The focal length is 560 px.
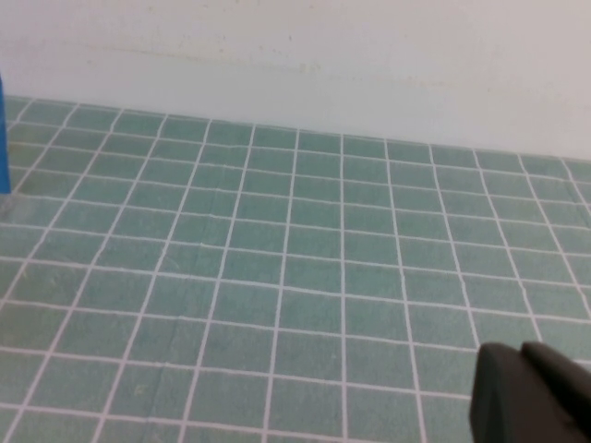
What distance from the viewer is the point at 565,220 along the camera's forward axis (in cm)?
52.0

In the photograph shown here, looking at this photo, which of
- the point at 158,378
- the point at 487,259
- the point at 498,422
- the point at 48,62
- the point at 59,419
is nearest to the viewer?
the point at 498,422

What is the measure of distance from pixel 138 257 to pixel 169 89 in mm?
218

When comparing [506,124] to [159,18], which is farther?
[506,124]

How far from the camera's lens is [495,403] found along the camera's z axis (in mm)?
97

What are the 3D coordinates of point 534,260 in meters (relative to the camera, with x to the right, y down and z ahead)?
(0.206, 0.027, 0.472)

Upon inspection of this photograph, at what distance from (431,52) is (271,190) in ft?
0.67

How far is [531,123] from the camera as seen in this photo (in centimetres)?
57.7

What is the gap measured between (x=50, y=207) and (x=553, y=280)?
41.1cm

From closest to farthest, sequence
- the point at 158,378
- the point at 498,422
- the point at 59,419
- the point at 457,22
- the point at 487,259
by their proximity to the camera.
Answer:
the point at 498,422
the point at 59,419
the point at 158,378
the point at 487,259
the point at 457,22

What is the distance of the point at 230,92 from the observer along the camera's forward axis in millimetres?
567

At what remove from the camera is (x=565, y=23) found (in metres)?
0.51

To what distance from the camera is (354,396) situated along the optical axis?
0.35 meters

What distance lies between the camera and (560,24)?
509 mm

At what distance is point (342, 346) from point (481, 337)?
10.4 centimetres

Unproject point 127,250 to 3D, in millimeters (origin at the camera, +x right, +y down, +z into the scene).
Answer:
(-122, 17, 426)

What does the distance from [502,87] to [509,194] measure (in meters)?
0.11

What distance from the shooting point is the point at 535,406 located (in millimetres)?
86

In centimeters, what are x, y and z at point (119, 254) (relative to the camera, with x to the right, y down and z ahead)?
(-12.7, 2.0, 42.2)

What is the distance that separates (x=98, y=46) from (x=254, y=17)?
15.5 centimetres

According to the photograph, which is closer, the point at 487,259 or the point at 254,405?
the point at 254,405

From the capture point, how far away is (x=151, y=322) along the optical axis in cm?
37.9

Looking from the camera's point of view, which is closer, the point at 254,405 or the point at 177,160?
the point at 254,405
